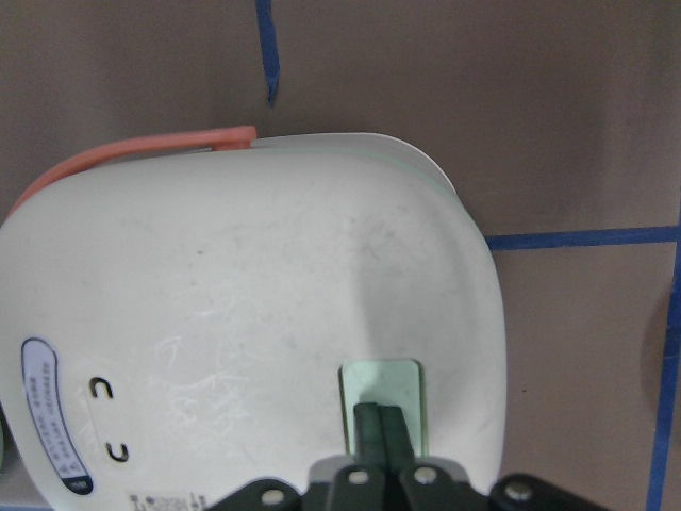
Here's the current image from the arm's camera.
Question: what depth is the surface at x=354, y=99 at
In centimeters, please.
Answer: roughly 30cm

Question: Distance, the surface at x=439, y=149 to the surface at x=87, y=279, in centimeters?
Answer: roughly 21cm

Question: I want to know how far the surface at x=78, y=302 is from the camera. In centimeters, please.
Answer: roughly 15cm

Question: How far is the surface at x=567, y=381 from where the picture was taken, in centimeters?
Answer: roughly 34cm

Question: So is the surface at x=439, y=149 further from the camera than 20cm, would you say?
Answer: yes

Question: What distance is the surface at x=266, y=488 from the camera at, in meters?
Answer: roughly 0.11m

